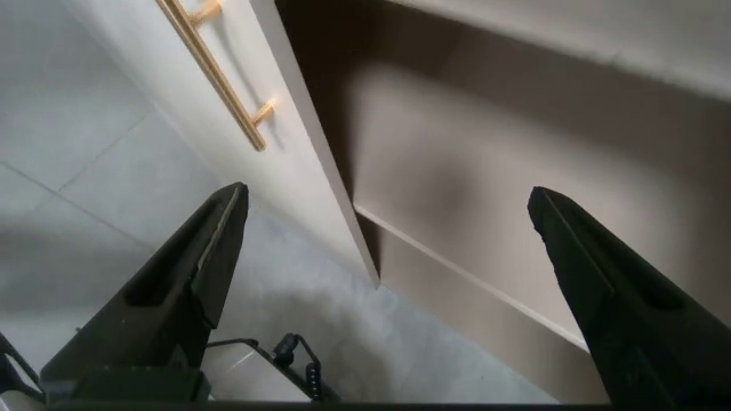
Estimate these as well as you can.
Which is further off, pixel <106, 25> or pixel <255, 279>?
Pixel <255, 279>

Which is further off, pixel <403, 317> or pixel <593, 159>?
Pixel <403, 317>

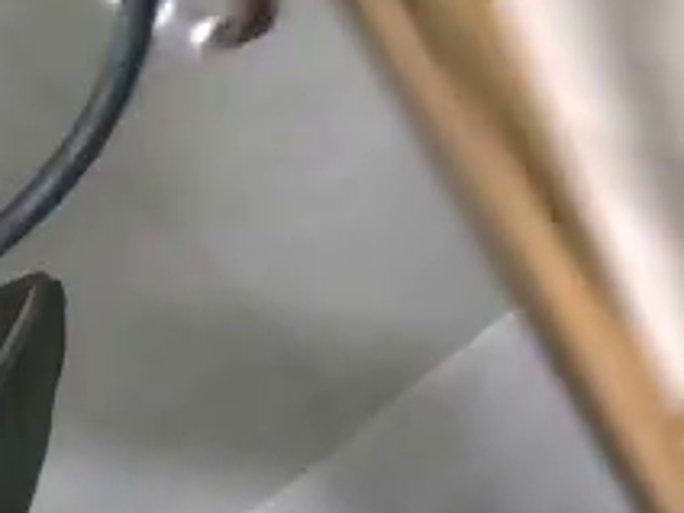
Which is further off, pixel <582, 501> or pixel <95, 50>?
Pixel <582, 501>

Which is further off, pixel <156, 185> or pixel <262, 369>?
Pixel <262, 369>

